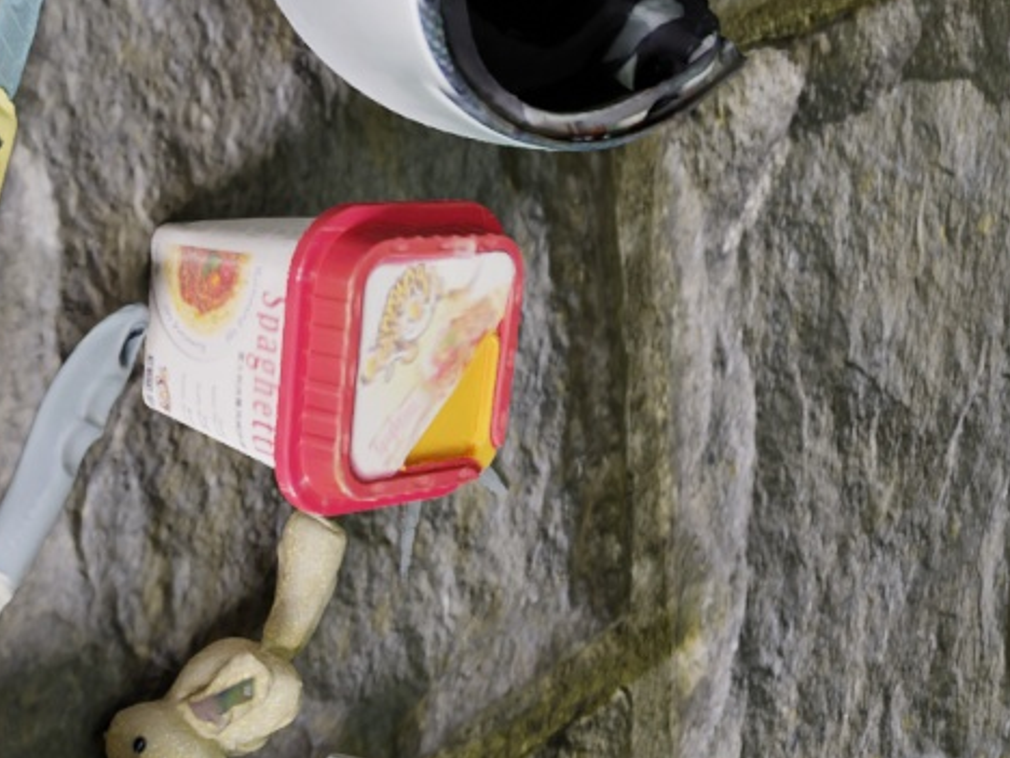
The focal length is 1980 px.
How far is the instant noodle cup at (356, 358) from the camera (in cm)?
78.0
